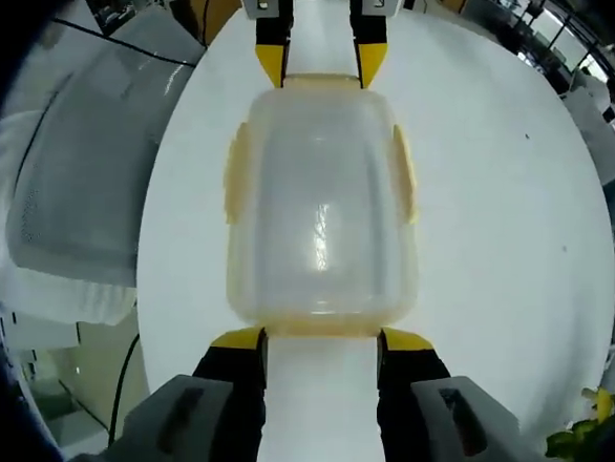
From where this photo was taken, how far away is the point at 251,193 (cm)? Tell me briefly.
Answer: About 19.6 cm.
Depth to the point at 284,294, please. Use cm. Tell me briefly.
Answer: Depth: 18.0 cm.
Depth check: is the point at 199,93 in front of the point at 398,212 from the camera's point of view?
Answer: no
